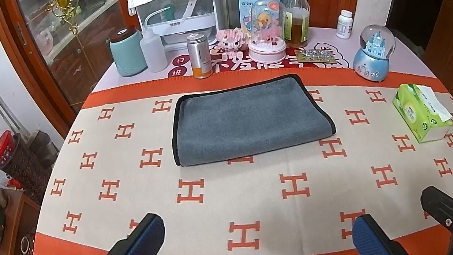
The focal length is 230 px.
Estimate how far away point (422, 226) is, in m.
0.306
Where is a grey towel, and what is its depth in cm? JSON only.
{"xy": [248, 118], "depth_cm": 44.6}
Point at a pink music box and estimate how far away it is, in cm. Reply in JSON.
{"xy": [266, 32], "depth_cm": 54.0}
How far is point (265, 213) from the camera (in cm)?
34.2
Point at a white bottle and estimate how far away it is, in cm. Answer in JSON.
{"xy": [153, 51], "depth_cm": 53.8}
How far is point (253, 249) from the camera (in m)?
0.310
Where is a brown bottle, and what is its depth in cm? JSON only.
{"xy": [296, 18], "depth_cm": 55.6}
